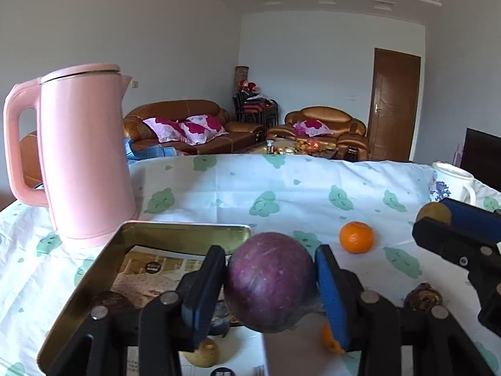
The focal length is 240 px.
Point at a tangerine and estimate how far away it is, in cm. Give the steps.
Pixel: (357, 237)
Opposite edges: (358, 221), (358, 254)
Size in pixels = 254 − 221 = 33 px
Actual size ≈ 4.1 cm
Distance from the camera = focal length × actual size / size in pixels = 240 × 4.1 / 33 = 29.8 cm
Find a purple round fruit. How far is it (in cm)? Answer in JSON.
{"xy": [271, 282], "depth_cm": 9.4}
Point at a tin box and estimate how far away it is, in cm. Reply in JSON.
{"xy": [78, 287], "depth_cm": 13.5}
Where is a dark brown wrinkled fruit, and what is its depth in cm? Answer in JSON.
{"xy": [422, 297], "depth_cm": 18.2}
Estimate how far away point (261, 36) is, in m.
4.09
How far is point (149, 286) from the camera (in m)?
0.21
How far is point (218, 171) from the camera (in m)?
0.43
